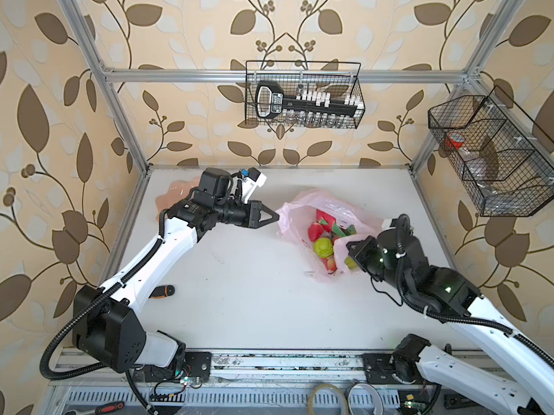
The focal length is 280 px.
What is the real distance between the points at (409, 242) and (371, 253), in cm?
13.0
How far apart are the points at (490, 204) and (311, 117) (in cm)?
51.5
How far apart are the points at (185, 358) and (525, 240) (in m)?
0.914
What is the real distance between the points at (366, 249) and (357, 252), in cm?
2.1
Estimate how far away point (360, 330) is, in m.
0.822
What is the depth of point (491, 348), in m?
0.447
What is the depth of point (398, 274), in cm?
51.6
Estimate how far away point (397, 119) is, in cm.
107.9
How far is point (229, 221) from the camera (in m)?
0.657
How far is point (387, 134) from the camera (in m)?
1.126
